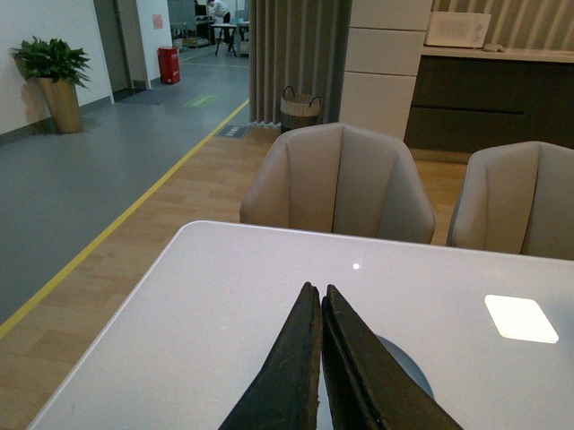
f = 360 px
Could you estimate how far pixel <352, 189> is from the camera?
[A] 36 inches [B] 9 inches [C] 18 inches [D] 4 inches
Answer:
A
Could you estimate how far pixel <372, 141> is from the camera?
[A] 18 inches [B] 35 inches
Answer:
B
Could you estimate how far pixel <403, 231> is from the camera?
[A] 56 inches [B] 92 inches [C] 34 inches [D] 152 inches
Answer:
C
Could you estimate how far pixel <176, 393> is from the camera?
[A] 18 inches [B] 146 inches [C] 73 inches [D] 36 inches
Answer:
A
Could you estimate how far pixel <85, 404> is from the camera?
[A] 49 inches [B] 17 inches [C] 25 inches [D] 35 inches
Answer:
B
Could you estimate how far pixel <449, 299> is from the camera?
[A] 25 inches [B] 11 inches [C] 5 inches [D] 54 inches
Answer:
A
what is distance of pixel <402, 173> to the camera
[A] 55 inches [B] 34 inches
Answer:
B
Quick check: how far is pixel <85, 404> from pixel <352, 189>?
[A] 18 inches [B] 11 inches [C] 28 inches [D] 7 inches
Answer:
C
